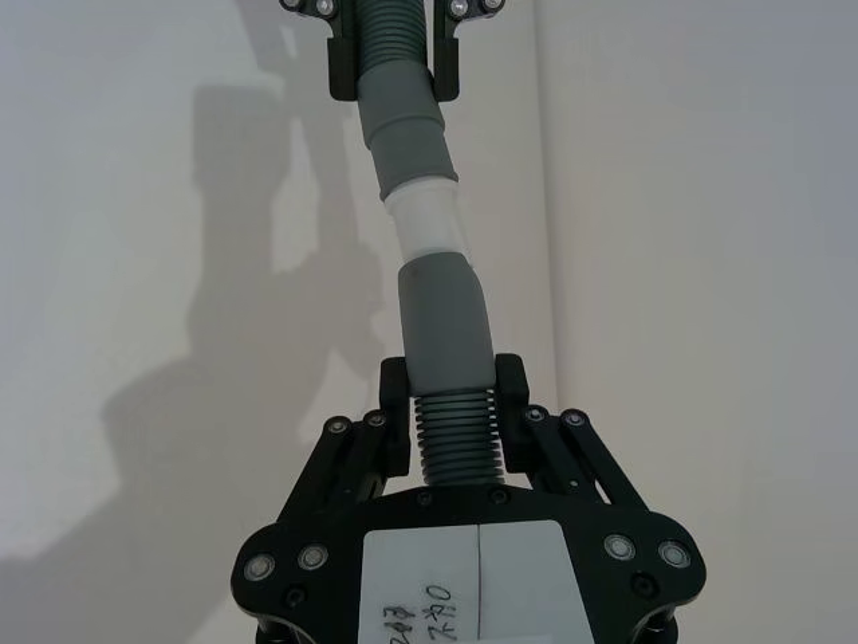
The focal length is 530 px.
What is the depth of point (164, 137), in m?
0.243
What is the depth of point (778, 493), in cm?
39.3
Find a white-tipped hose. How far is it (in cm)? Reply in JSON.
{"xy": [421, 207], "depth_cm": 16.1}
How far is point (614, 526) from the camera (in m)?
0.111
